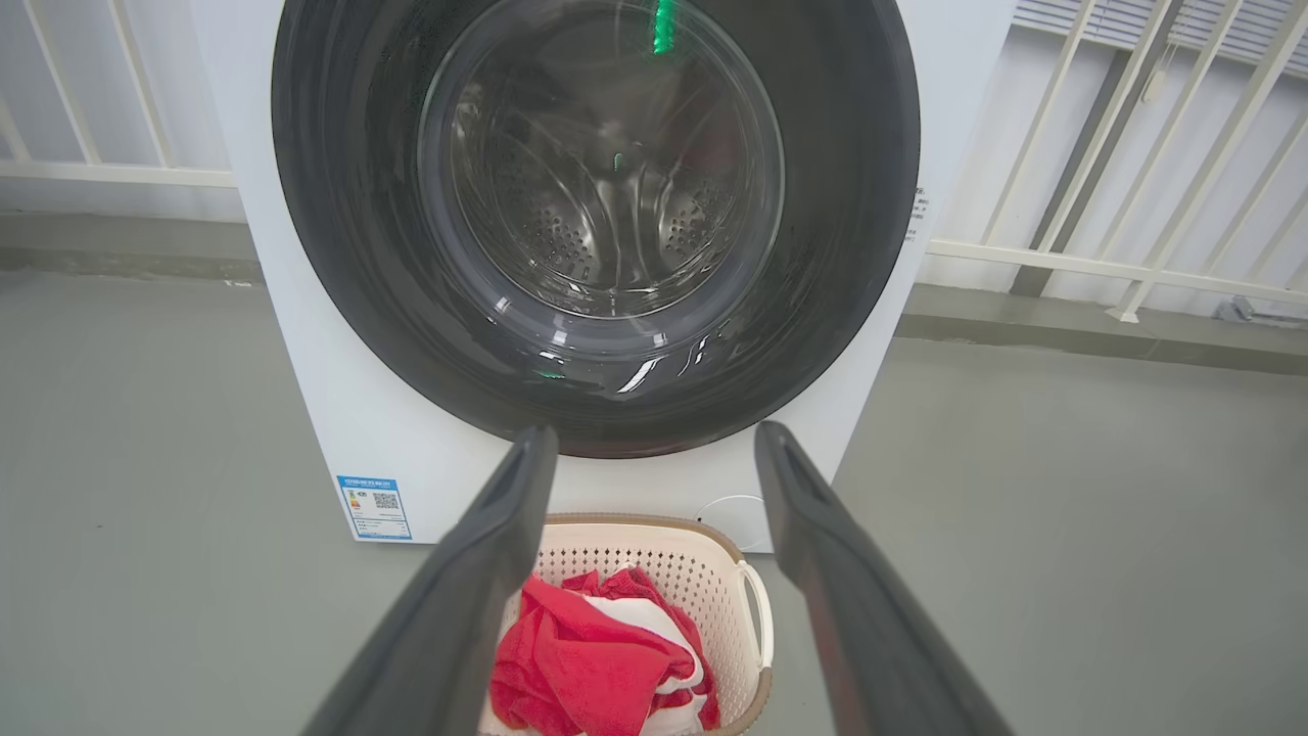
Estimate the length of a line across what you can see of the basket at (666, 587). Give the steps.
Real size: about 22.1 cm
Edges: (587, 514), (770, 683)
Size in pixels = sqrt((770 - 587)^2 + (683 - 514)^2) = 249 px
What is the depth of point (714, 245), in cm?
42.9
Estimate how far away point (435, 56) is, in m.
0.321
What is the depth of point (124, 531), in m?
0.585
